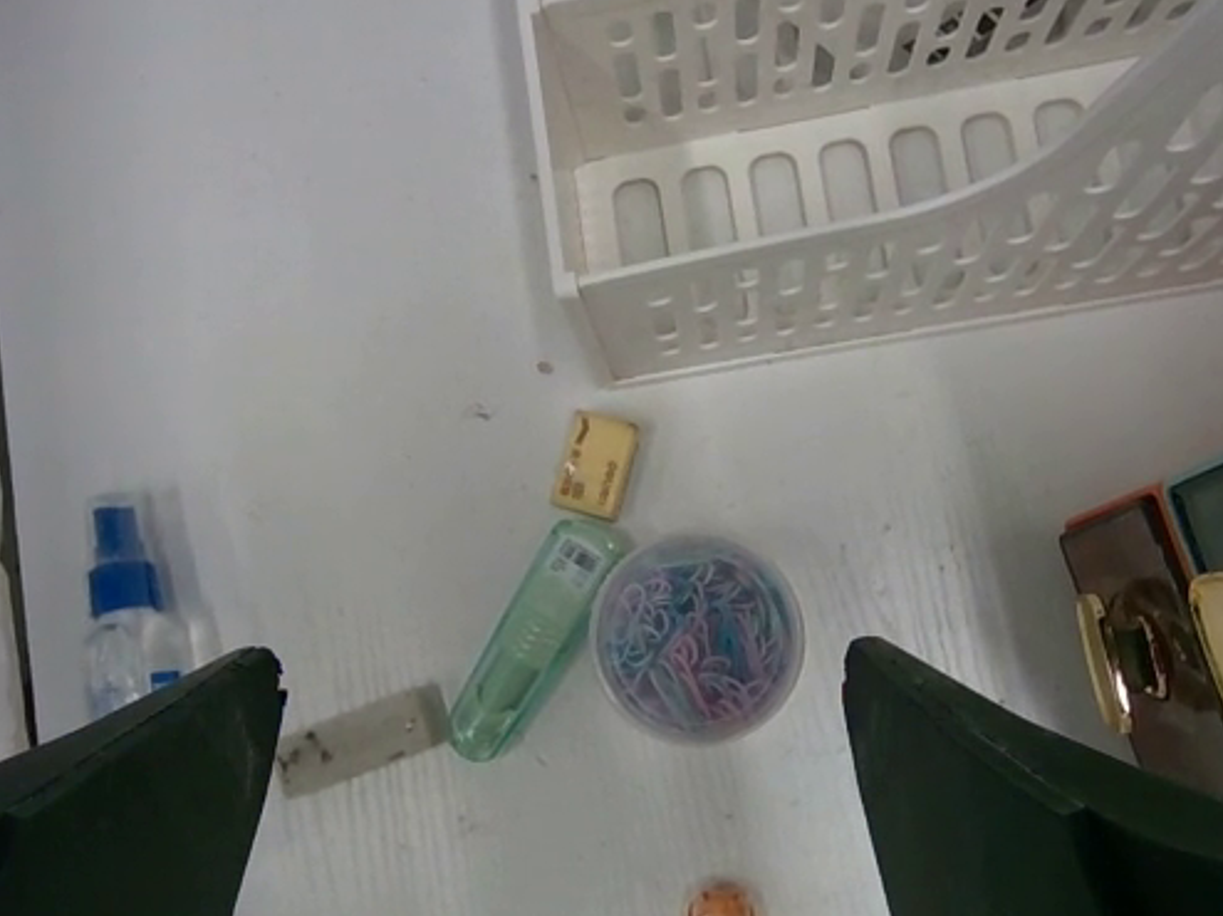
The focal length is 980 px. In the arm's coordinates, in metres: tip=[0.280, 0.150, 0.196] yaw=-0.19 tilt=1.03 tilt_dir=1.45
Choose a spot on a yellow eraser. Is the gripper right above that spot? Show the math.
Yellow eraser: at (595, 461)
Spot straight below the gripper: (629, 679)
Error right in the picture ≈ -0.013 m
Error up in the picture ≈ 0.071 m
Picture right, in the arm's axes = (cos(yaw), sin(yaw)) = (cos(-0.19), sin(-0.19)) = (0.982, -0.189)
Picture up, in the arm's axes = (-sin(yaw), cos(yaw)) = (0.189, 0.982)
Move = error right × picture right + error up × picture up = -0.013 × (0.982, -0.189) + 0.071 × (0.189, 0.982) = (0.001, 0.072) m
New position = tip + move = (0.280, 0.150) + (0.001, 0.072) = (0.281, 0.222) m
Distance to move = √(0.001² + 0.072²) = 0.072 m
Lined up (within 0.02 m)? 0.072 ≥ 0.02, so no
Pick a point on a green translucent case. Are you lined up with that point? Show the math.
Green translucent case: at (533, 642)
Spot straight below the gripper: (629, 679)
Error right in the picture ≈ -0.033 m
Error up in the picture ≈ 0.012 m
Picture right, in the arm's axes = (cos(yaw), sin(yaw)) = (cos(-0.19), sin(-0.19)) = (0.982, -0.189)
Picture up, in the arm's axes = (-sin(yaw), cos(yaw)) = (0.189, 0.982)
Move = error right × picture right + error up × picture up = -0.033 × (0.982, -0.189) + 0.012 × (0.189, 0.982) = (-0.030, 0.018) m
New position = tip + move = (0.280, 0.150) + (-0.030, 0.018) = (0.250, 0.168) m
Distance to move = √((-0.030)² + 0.018²) = 0.035 m
Lined up (within 0.02 m)? 0.035 ≥ 0.02, so no
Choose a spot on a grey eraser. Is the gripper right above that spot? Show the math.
Grey eraser: at (362, 738)
Spot straight below the gripper: (629, 679)
Error right in the picture ≈ -0.091 m
Error up in the picture ≈ -0.019 m
Picture right, in the arm's axes = (cos(yaw), sin(yaw)) = (cos(-0.19), sin(-0.19)) = (0.982, -0.189)
Picture up, in the arm's axes = (-sin(yaw), cos(yaw)) = (0.189, 0.982)
Move = error right × picture right + error up × picture up = -0.091 × (0.982, -0.189) + (-0.019) × (0.189, 0.982) = (-0.093, -0.001) m
New position = tip + move = (0.280, 0.150) + (-0.093, -0.001) = (0.187, 0.149) m
Distance to move = √((-0.093)² + (-0.001)²) = 0.093 m
Lined up (within 0.02 m)? 0.093 ≥ 0.02, so no
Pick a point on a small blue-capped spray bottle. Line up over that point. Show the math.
Small blue-capped spray bottle: at (127, 637)
Spot straight below the gripper: (629, 679)
Error right in the picture ≈ -0.170 m
Error up in the picture ≈ 0.015 m
Picture right, in the arm's axes = (cos(yaw), sin(yaw)) = (cos(-0.19), sin(-0.19)) = (0.982, -0.189)
Picture up, in the arm's axes = (-sin(yaw), cos(yaw)) = (0.189, 0.982)
Move = error right × picture right + error up × picture up = -0.170 × (0.982, -0.189) + 0.015 × (0.189, 0.982) = (-0.164, 0.047) m
New position = tip + move = (0.280, 0.150) + (-0.164, 0.047) = (0.116, 0.197) m
Distance to move = √((-0.164)² + 0.047²) = 0.171 m
Lined up to begin with (within 0.02 m)? 0.171 ≥ 0.02, so no
